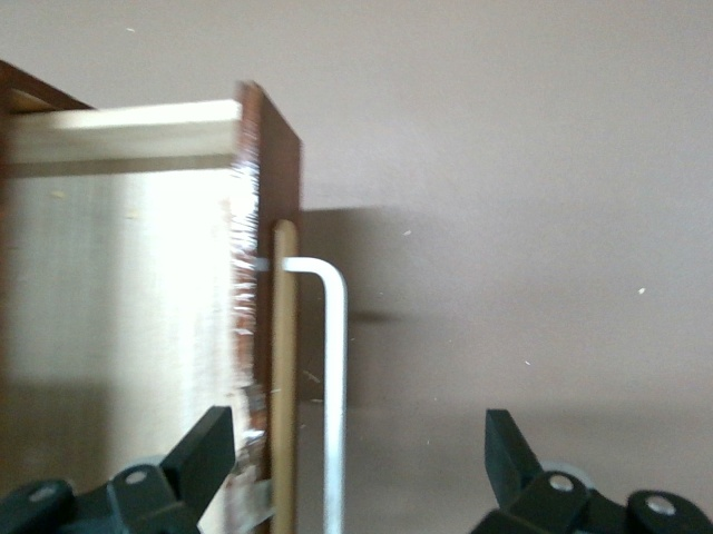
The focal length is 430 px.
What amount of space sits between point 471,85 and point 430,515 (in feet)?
1.168

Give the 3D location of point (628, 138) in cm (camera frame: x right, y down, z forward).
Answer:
(20.8, -10.4, 33.2)

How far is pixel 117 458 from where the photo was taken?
0.855ft

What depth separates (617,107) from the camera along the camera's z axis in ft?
1.098

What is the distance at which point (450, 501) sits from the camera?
1.128 ft

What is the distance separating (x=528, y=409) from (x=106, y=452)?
29.7 centimetres

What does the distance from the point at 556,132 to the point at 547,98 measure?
30 millimetres

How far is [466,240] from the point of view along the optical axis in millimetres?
352

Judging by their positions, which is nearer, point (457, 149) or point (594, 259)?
point (594, 259)

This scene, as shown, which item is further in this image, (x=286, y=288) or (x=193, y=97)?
(x=193, y=97)

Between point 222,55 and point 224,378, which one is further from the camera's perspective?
point 222,55

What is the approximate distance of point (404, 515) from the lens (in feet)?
1.150

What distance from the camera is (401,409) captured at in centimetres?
35.6

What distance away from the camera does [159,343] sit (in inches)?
10.38

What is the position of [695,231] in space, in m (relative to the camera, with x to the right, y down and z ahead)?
(0.250, -0.030, 0.318)

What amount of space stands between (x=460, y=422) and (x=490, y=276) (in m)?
0.120

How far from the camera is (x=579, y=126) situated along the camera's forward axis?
0.340m

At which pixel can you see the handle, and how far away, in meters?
(334, 377), 0.228 meters
